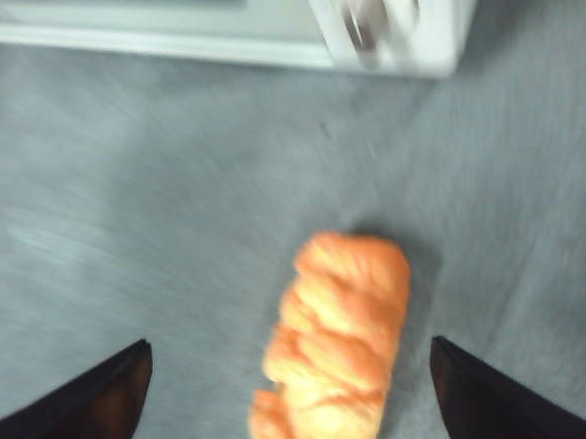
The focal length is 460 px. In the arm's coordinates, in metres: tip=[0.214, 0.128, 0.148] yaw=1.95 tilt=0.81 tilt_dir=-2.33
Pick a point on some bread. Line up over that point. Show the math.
Bread: at (336, 351)
Where the gripper would land: (367, 374)
Gap right in the picture ≈ -0.012 m
Gap up in the picture ≈ 0.009 m
Picture right, in the arm's axes = (cos(yaw), sin(yaw)) = (cos(1.95), sin(1.95)) = (-0.370, 0.929)
Picture up, in the arm's axes = (-sin(yaw), cos(yaw)) = (-0.929, -0.370)
Move = gap right × picture right + gap up × picture up = -0.012 × (-0.370, 0.929) + 0.009 × (-0.929, -0.370) = (-0.004, -0.014) m
Goal = tip + move = (0.214, 0.128) + (-0.004, -0.014) = (0.210, 0.114) m
Length of the move = √((-0.004)² + (-0.014)²) = 0.015 m
Already lined up (within 0.02 m)? 0.015 < 0.02, so yes
